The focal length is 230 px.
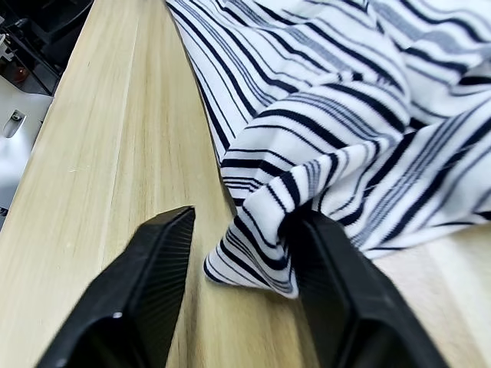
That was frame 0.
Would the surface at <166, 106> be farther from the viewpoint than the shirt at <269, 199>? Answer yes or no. Yes.
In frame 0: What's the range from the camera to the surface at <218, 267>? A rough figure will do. 9cm.
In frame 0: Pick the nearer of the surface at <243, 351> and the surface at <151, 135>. The surface at <243, 351>.
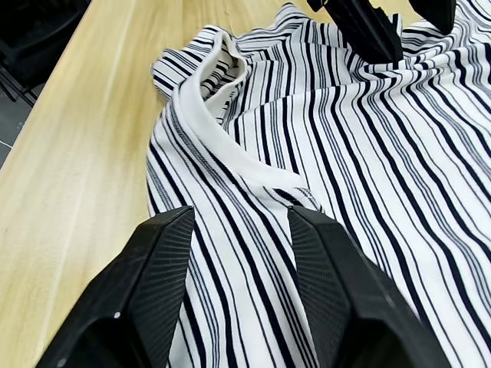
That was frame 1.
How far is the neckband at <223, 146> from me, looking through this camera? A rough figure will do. 15cm.
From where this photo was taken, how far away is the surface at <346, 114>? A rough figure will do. 17cm.
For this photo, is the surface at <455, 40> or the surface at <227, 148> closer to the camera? The surface at <227, 148>.
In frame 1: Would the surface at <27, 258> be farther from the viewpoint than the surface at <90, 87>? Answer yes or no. No.
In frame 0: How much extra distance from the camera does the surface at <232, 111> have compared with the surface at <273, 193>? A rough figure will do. 6cm.
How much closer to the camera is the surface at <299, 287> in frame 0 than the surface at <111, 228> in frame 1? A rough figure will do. 8cm.
